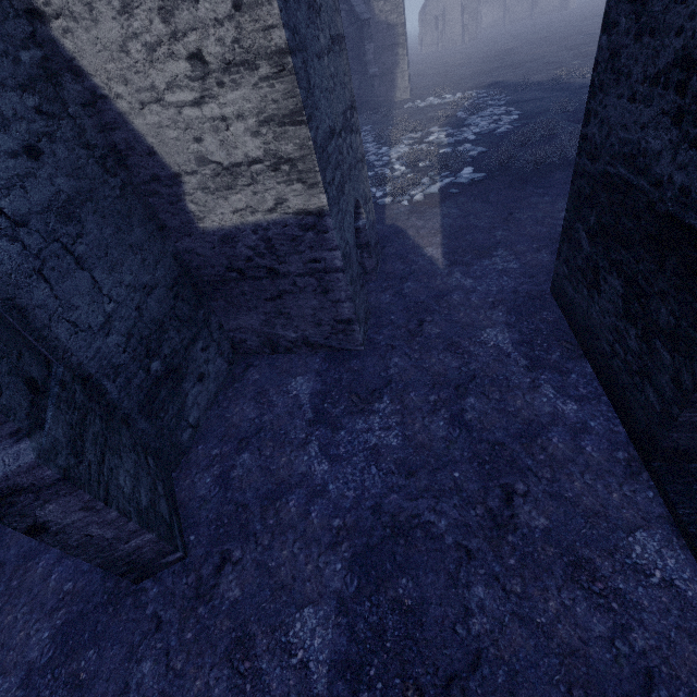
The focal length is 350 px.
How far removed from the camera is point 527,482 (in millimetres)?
3943

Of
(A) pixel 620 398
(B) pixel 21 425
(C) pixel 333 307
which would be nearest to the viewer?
(B) pixel 21 425

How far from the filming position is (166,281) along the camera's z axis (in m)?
5.07

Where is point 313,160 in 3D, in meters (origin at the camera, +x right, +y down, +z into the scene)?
(-0.42, -2.24, 4.16)

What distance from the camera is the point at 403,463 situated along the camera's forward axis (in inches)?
175

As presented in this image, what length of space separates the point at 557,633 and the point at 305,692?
7.33 ft

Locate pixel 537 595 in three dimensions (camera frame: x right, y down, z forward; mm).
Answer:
(1735, 2264, 3199)

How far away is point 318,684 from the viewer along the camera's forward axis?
3066mm

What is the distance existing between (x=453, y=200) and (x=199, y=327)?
26.7ft

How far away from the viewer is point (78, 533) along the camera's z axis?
3211 millimetres

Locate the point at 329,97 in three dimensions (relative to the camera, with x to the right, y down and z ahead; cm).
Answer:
(-26, -347, 482)

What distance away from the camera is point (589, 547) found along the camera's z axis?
3.38m

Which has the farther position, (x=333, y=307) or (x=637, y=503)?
(x=333, y=307)

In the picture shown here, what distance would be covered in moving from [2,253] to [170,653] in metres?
4.17

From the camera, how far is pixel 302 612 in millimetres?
3486

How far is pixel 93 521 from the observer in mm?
3199

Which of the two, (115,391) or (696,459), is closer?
(696,459)

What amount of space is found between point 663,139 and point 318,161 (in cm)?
335

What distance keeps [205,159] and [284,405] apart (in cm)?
359

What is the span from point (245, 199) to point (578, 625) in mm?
5726

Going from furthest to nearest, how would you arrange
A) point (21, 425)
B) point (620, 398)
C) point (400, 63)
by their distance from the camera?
point (400, 63), point (620, 398), point (21, 425)

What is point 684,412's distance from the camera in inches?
122

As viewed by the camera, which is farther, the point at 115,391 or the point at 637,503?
the point at 115,391
